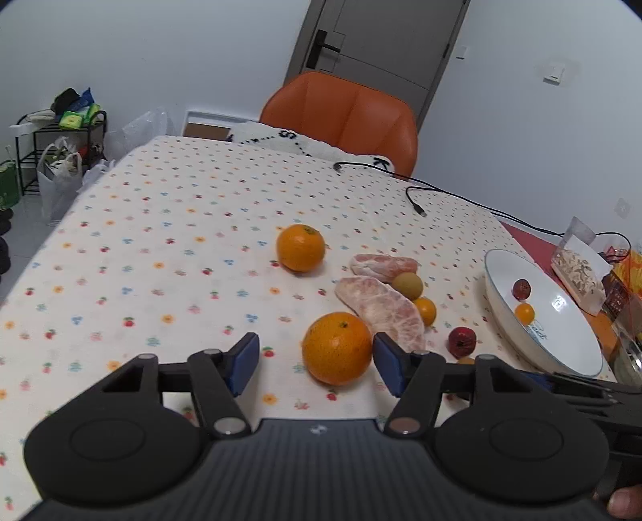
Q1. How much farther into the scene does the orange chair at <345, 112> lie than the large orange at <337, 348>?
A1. 0.682 meters

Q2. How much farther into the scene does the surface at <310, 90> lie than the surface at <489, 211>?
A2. 0.158 meters

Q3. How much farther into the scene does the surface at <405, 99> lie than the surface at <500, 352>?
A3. 1.312 meters

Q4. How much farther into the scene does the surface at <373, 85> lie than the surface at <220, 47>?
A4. 0.284 meters

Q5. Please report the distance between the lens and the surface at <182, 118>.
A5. 1.386 meters

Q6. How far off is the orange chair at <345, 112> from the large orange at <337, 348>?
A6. 0.862 meters

